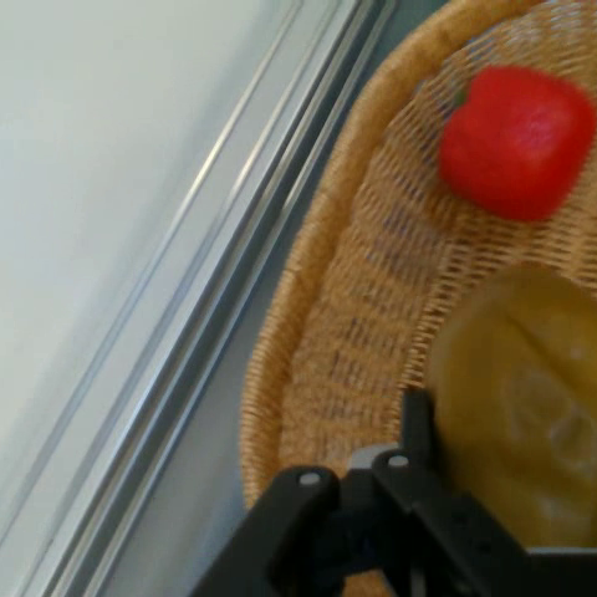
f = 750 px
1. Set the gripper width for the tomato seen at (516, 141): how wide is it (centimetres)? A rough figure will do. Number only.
7
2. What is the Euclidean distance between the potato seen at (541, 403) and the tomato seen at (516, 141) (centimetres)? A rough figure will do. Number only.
20
